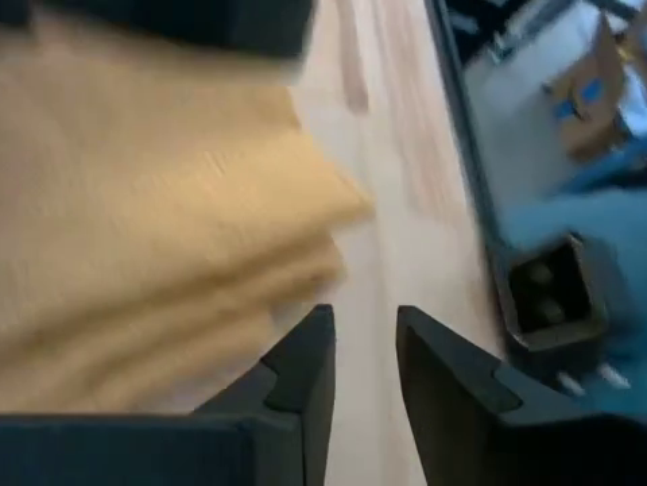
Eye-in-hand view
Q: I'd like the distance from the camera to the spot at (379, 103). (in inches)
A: 10.2 inches, roughly.
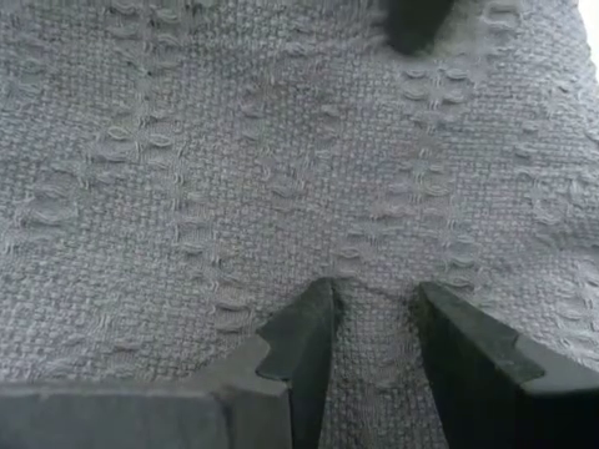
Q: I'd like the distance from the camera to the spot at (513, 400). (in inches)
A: 2.2 inches, roughly.
